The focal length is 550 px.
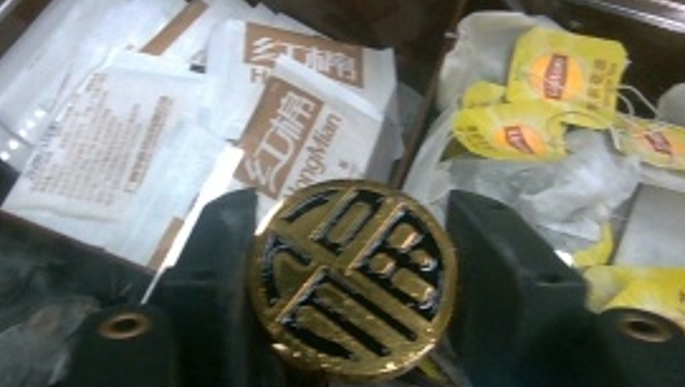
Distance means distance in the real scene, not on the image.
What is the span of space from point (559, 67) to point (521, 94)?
0.014 meters

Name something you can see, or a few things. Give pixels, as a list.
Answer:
- round gold-and-black knob (352,282)

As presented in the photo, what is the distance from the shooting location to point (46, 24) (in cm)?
17.2

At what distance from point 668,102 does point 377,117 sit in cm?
8.8

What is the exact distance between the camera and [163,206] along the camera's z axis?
0.148 m

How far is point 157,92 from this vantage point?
0.172 m

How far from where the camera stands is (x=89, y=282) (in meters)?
0.129

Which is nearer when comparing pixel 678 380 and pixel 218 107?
pixel 678 380

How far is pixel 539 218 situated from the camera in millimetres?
131

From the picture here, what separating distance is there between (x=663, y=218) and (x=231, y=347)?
0.130 meters

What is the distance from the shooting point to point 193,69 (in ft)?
0.593

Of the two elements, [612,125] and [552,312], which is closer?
[552,312]

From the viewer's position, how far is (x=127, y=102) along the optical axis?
0.555 feet

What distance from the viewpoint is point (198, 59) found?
0.603ft

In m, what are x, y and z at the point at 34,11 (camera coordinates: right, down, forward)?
(-0.097, -0.057, 0.167)

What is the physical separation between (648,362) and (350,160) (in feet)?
0.386

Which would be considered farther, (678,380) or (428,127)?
(428,127)

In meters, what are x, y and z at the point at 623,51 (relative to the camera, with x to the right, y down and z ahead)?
(0.083, -0.042, 0.170)
